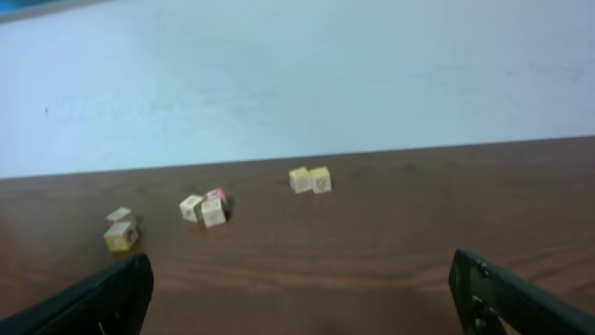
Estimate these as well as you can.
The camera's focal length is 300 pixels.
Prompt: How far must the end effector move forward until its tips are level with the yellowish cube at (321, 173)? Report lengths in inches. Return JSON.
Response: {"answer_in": 14.6}

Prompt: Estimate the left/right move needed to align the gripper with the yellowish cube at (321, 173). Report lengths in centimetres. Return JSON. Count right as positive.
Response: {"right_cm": 4.0}

